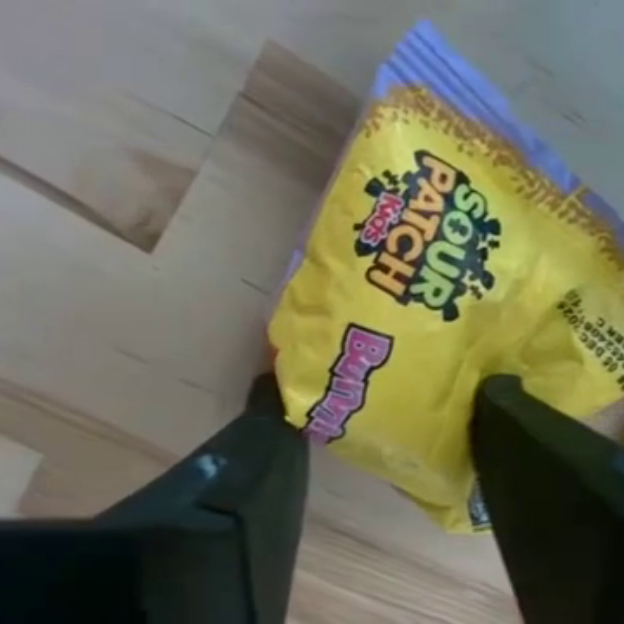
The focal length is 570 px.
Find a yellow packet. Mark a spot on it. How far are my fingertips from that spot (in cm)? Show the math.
Where the fingertips would meet: pixel (406, 405), depth ≈ 10.9 cm
Yellow packet: pixel (477, 274), depth ≈ 9.1 cm
Forward = object depth - fingertip depth = 9.1 - 10.9 = -1.8 cm
Right of the fingertips ≈ 1.0 cm
Down from the fingertips ≈ -2.4 cm
Total distance = √(forward² + right² + down²) = √((-1.8)² + 1.0² + (-2.4)²) = 3.2 cm
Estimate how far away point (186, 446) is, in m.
0.111
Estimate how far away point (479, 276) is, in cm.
9.1
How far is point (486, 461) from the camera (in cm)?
9.5
